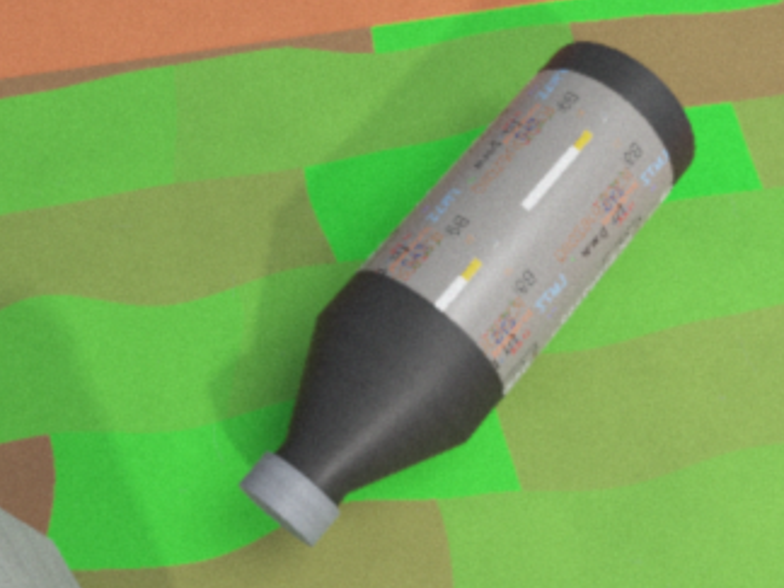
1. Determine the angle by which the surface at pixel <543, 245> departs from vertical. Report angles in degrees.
About 58°
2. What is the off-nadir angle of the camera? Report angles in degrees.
About 25°
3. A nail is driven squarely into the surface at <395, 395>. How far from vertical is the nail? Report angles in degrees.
About 35°
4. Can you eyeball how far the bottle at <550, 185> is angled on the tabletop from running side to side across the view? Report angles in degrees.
About 51°
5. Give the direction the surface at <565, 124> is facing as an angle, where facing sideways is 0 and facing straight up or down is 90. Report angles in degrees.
About 85°
